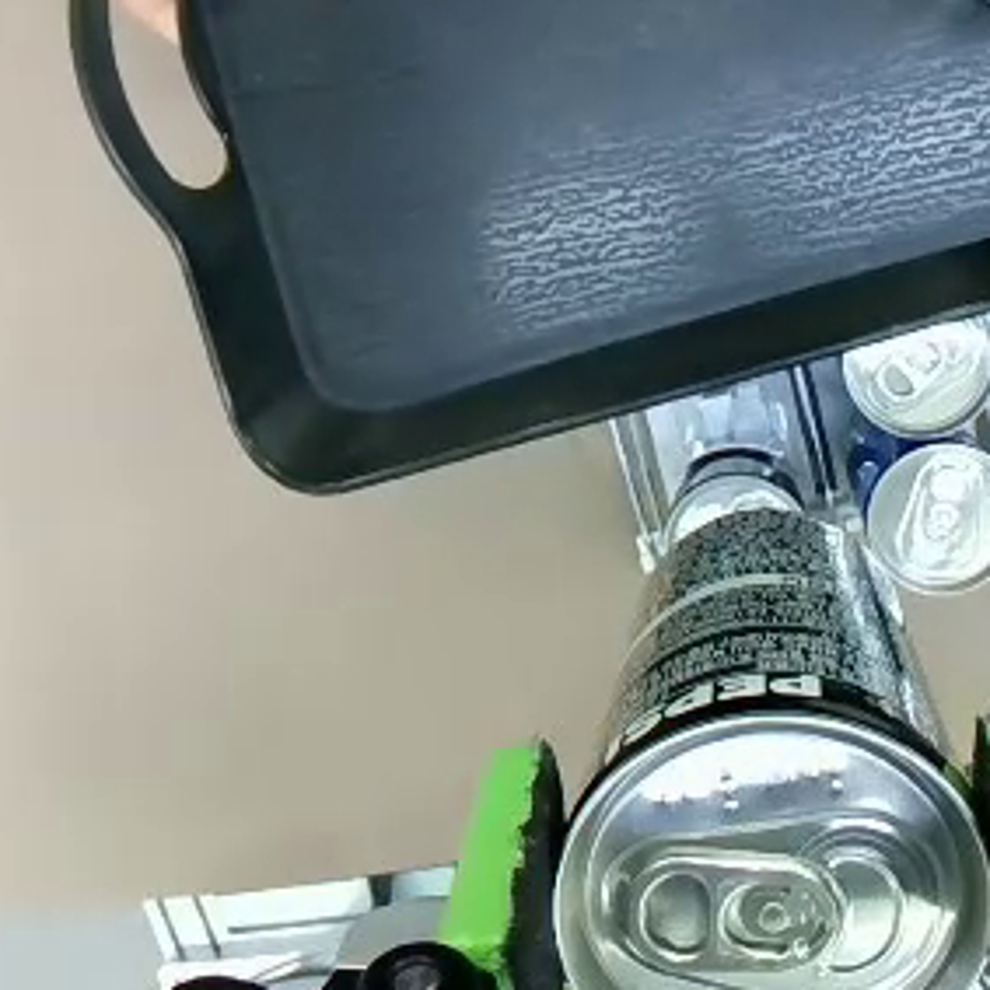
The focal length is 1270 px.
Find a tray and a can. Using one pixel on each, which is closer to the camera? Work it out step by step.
Tray: pixel (610, 89), depth: about 36.8 cm
Can: pixel (771, 914), depth: about 12.9 cm
Depths: 12.9 < 36.8
Closer to the camera: can
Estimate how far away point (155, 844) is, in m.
0.615
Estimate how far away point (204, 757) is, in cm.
60.3
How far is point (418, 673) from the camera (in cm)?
58.5
